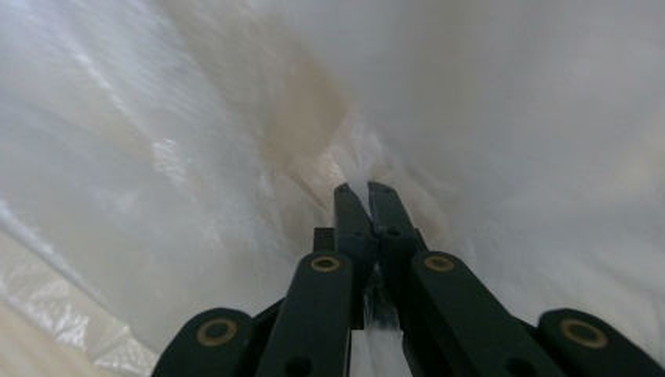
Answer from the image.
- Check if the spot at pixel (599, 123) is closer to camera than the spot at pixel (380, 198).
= Nope.
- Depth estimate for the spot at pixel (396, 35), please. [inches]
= 5.1
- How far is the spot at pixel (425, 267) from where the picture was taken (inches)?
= 2.8
